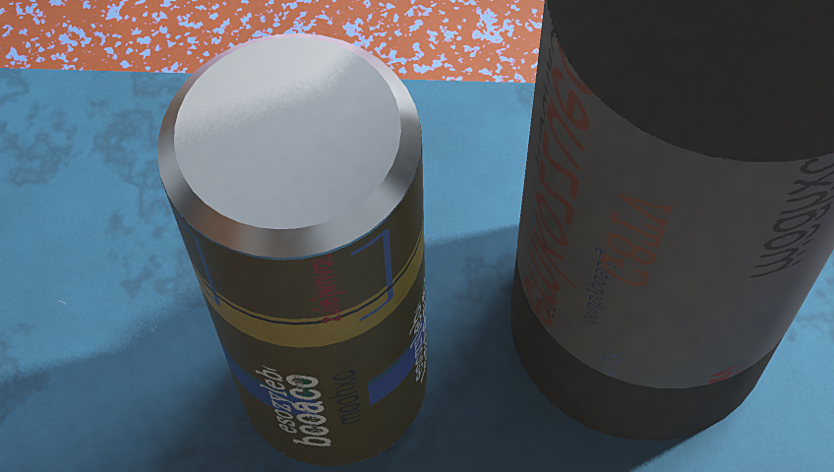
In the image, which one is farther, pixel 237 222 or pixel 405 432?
pixel 405 432

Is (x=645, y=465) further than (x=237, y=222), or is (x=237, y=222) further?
(x=645, y=465)

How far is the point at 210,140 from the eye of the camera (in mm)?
260

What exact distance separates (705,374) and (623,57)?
0.124 meters

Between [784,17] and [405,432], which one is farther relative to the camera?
[405,432]

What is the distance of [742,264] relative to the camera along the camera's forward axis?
10.76 inches

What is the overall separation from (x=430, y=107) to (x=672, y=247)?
0.166 meters

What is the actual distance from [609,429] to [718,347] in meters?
0.063

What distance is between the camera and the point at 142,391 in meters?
0.379

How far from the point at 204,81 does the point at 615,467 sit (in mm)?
169

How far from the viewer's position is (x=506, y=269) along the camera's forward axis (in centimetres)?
39.6

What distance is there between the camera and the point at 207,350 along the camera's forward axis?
0.385m

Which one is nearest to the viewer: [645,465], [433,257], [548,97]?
[548,97]

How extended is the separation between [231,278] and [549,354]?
11.4 cm

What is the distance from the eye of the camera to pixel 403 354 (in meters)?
0.321

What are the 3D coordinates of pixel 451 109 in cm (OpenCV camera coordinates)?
(1.1, -4.0, 42.3)

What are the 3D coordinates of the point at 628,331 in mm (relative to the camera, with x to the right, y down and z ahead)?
(50, 23, 311)

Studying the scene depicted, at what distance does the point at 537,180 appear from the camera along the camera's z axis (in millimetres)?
298

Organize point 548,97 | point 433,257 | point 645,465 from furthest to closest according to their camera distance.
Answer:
point 433,257, point 645,465, point 548,97

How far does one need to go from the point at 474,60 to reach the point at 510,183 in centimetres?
4.8

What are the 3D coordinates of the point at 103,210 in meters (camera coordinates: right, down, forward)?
(-0.097, -0.008, 0.407)

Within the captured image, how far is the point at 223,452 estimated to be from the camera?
370 mm

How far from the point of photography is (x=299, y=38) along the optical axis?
27.2 centimetres
